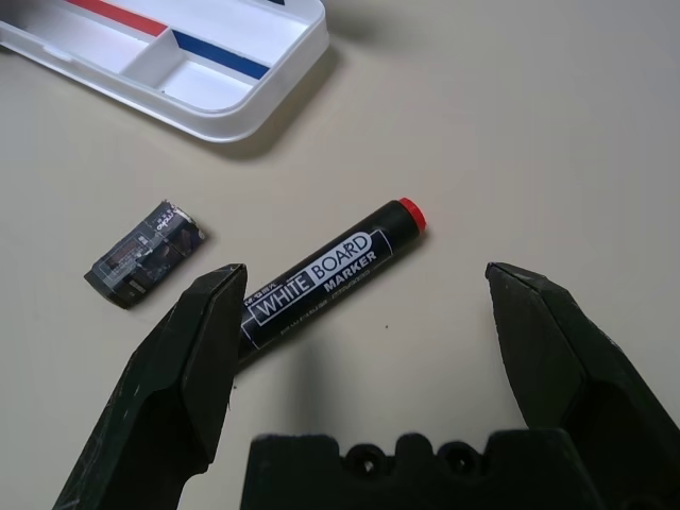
Query: Can you tell how far point column 91, row 296 is from the camera?
A) 9.5 centimeters B) 16.6 centimeters
Result: B
Query: Between point column 85, row 82 and point column 45, row 440, which is nearer the lens?
A) point column 45, row 440 B) point column 85, row 82
Result: A
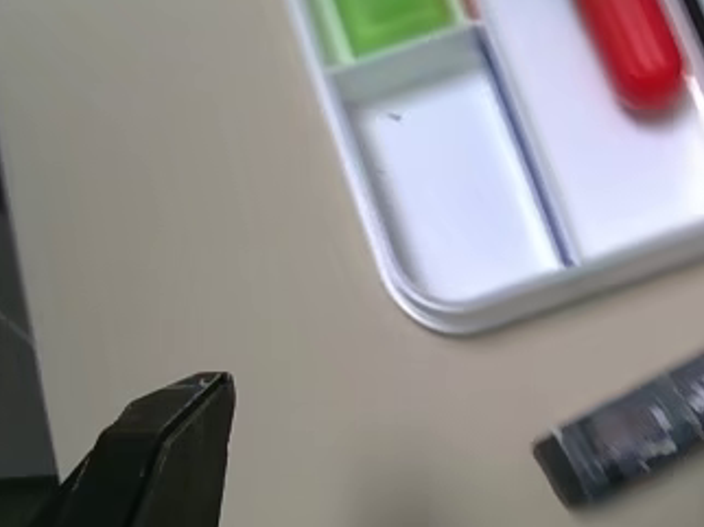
Query: Can you tell how far point column 366, row 523 is from the camera?
A) 11.0 centimeters B) 18.1 centimeters
Result: B
